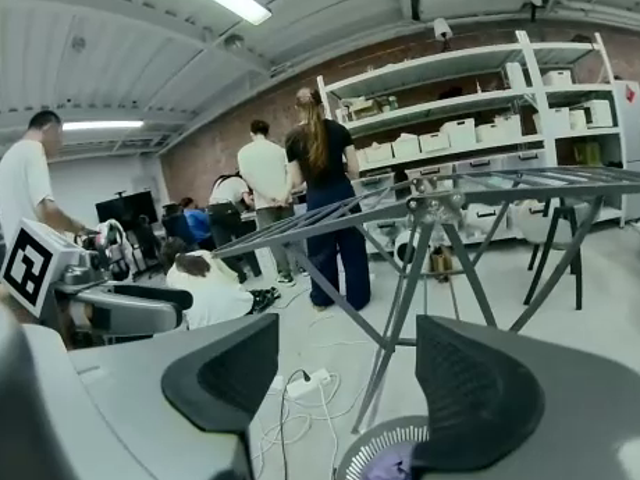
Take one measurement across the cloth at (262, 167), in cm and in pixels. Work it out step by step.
True span: about 70.7 cm
Opposite edges: (258, 136), (269, 207)
Span in pixels = sqrt((269 - 258)^2 + (207 - 136)^2) = 72 px
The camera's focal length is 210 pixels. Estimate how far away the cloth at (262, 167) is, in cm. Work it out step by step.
Depth = focal length * true span / span in pixels = 210 * 70.7 / 72 = 206.2 cm
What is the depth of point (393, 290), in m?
1.607
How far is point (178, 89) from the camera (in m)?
2.468
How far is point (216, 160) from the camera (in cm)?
338.8
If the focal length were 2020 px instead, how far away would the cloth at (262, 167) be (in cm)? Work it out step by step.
Depth = focal length * true span / span in pixels = 2020 * 70.7 / 72 = 1983.5 cm
